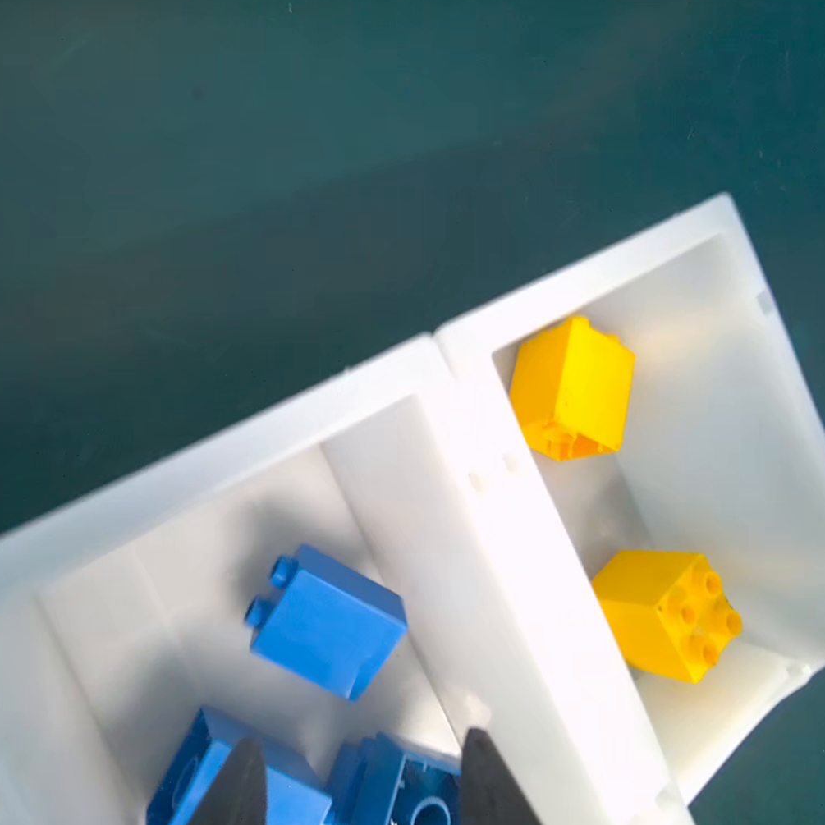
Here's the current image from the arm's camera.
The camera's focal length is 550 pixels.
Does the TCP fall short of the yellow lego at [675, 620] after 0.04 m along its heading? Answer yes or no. yes
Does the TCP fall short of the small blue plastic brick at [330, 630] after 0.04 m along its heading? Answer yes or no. yes
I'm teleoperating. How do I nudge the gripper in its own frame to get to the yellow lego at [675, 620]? You'd move 113 mm right, 57 mm down and 83 mm forward.
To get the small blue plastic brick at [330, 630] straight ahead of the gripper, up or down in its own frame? It's down in the gripper's frame.
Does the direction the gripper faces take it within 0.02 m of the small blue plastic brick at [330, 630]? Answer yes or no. no
